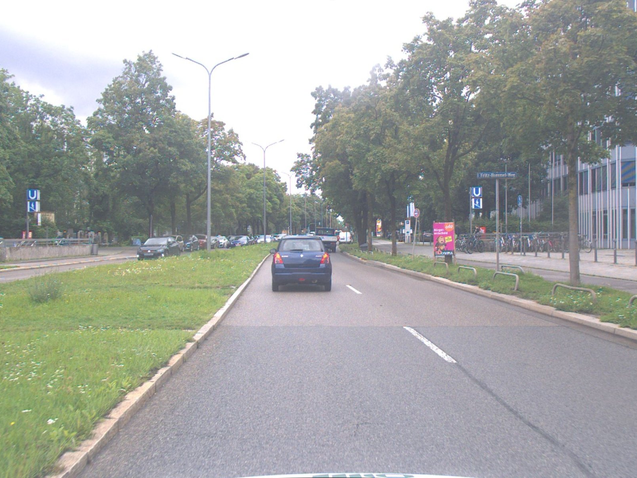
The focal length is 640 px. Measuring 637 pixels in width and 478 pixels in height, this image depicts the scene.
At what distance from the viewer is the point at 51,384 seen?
5435 mm

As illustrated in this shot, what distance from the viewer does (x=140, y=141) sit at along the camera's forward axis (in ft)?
190

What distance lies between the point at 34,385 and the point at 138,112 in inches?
2332

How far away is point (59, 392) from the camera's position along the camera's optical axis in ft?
17.0

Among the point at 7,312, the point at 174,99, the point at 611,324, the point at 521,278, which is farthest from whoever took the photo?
the point at 174,99

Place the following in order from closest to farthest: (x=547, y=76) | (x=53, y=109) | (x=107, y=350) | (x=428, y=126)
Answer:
(x=107, y=350) → (x=547, y=76) → (x=428, y=126) → (x=53, y=109)

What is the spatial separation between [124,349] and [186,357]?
795 millimetres

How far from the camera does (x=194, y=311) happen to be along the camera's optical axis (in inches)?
468

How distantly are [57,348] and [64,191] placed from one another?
60935 mm

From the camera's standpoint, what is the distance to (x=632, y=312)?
34.3 feet

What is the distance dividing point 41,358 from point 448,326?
669 centimetres

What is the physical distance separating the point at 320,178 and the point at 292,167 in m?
7.45

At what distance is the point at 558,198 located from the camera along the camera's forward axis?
59031 millimetres

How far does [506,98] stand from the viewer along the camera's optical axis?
14.7 metres

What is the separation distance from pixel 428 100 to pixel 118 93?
39.5m

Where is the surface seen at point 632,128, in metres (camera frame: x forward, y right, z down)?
(14.61, 7.19, -2.42)

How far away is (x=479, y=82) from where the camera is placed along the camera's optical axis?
49.6ft

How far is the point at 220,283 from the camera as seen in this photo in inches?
764

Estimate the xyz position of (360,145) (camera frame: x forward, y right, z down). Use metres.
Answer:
(34.22, 2.23, -4.72)

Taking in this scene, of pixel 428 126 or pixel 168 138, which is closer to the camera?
pixel 428 126

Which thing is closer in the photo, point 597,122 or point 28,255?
point 597,122

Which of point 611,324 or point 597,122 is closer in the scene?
point 611,324

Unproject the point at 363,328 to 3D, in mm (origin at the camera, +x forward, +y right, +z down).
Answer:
(10746, 751, 1417)
